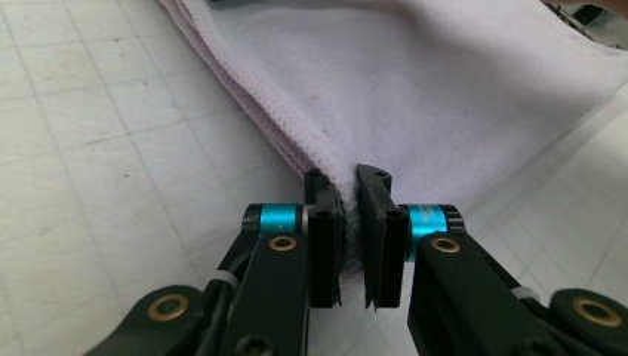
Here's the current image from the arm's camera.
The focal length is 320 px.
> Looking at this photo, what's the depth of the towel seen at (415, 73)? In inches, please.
roughly 6.9 in
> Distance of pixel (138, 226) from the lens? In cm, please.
roughly 9.5 cm
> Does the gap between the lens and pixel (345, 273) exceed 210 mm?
no
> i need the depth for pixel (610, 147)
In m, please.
roughly 0.238 m
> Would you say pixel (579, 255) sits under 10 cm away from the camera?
no
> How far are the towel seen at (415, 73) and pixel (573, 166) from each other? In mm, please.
roughly 124 mm
